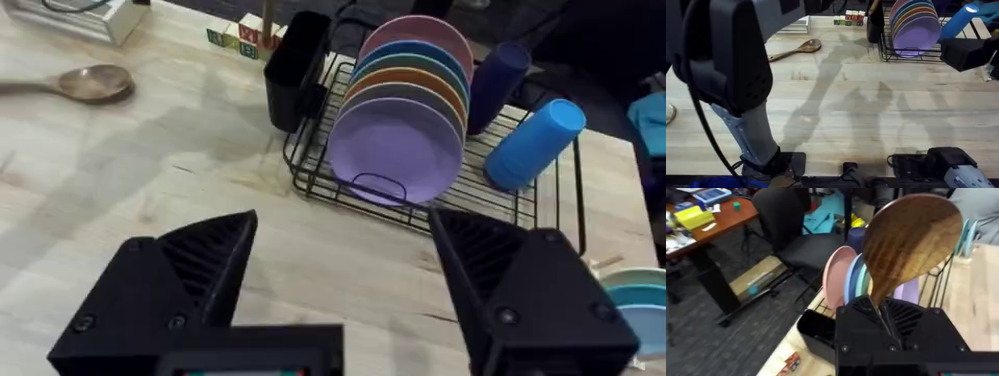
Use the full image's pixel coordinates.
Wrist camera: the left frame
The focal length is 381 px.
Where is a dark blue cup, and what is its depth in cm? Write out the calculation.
Location: (499, 72)
Opposite edges: (475, 74), (507, 99)
Apparent size = sqrt((507 - 475)^2 + (99 - 74)^2) = 41 px
Physical size ≈ 6.1 cm
Depth = focal length * physical size / apparent size = 381 * 6.1 / 41 = 56.7 cm
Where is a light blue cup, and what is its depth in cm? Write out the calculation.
Location: (531, 141)
Opposite edges: (494, 184), (574, 103)
Apparent size = sqrt((574 - 494)^2 + (184 - 103)^2) = 114 px
Physical size ≈ 15.8 cm
Depth = focal length * physical size / apparent size = 381 * 15.8 / 114 = 52.8 cm
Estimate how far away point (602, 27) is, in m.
1.211
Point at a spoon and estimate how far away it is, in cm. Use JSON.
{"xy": [94, 80], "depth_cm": 57.6}
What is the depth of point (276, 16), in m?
2.016
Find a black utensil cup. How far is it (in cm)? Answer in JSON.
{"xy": [292, 68], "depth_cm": 55.5}
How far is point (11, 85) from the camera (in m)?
0.545
